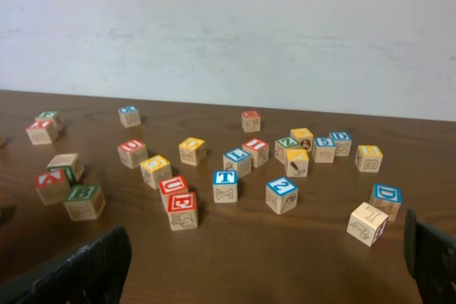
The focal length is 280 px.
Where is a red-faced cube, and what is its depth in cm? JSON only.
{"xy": [255, 147], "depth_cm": 41.5}
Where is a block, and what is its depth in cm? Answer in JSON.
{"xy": [367, 218], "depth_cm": 29.9}
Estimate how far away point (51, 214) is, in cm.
33.0
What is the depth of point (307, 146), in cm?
44.6
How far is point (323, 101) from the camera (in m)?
0.60
